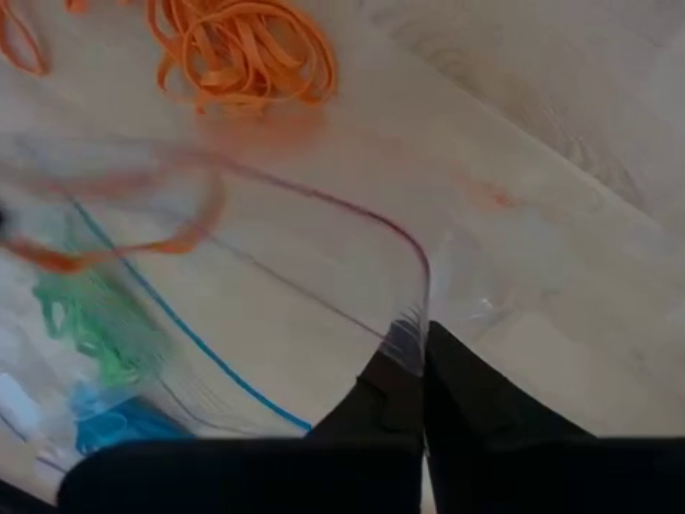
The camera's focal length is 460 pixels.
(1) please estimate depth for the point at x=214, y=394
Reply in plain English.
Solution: The image puts the point at x=214, y=394 at a depth of 36.3 cm.
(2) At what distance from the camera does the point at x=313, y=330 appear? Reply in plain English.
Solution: The camera is separated from the point at x=313, y=330 by 32.1 cm.
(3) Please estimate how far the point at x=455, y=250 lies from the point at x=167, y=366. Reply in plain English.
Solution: Straight-line distance, the point at x=455, y=250 to the point at x=167, y=366: 23.4 cm.
